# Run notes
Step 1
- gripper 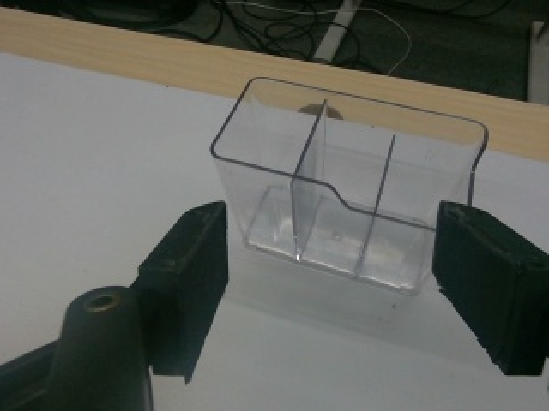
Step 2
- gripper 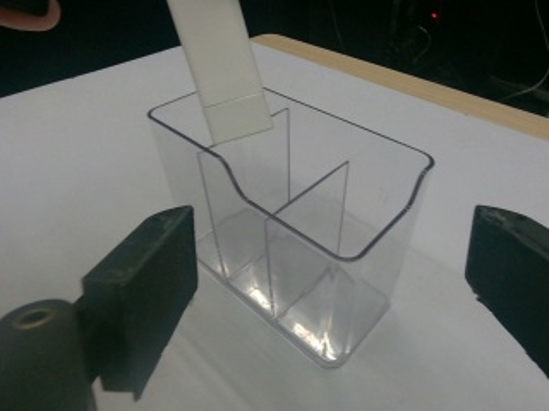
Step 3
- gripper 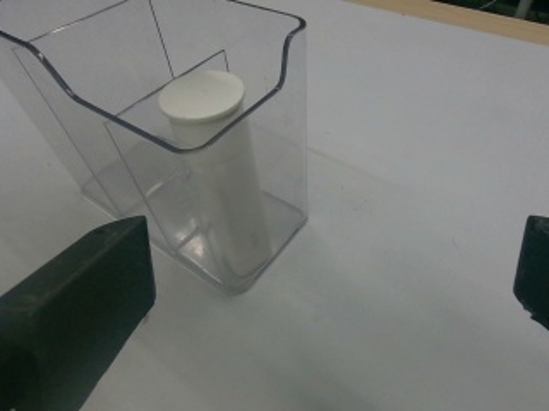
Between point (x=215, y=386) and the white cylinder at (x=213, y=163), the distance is four inches.
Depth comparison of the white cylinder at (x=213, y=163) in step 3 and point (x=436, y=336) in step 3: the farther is point (x=436, y=336) in step 3.
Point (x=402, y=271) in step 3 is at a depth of seven inches.
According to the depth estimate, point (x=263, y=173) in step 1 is seven inches from the camera.
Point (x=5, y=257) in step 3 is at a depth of eight inches.
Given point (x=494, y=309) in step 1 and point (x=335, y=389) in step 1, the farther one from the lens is point (x=335, y=389) in step 1.
